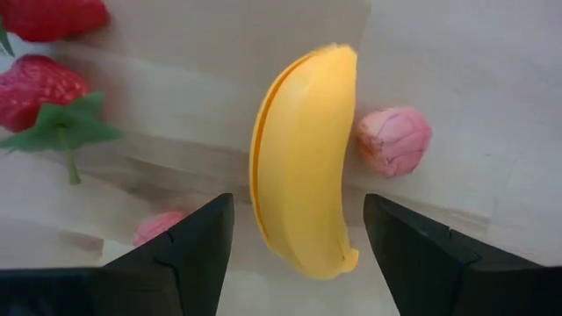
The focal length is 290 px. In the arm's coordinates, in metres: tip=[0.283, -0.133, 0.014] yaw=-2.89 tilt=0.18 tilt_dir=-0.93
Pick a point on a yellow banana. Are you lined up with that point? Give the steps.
Yellow banana: at (302, 197)
Where the gripper would land: (307, 207)
Gap right in the picture ≈ -0.003 m
Gap up in the picture ≈ 0.006 m
Picture right, in the arm's axes = (cos(yaw), sin(yaw)) = (cos(-2.89), sin(-2.89)) = (-0.969, -0.249)
Picture up, in the arm's axes = (-sin(yaw), cos(yaw)) = (0.249, -0.969)
Move = gap right × picture right + gap up × picture up = -0.003 × (-0.969, -0.249) + 0.006 × (0.249, -0.969) = (0.004, -0.005) m
Goal = tip + move = (0.283, -0.133) + (0.004, -0.005) = (0.287, -0.138) m
Length of the move = √(0.004² + (-0.005)²) = 0.006 m
Lined up (within 0.02 m)? 0.006 < 0.02, so yes
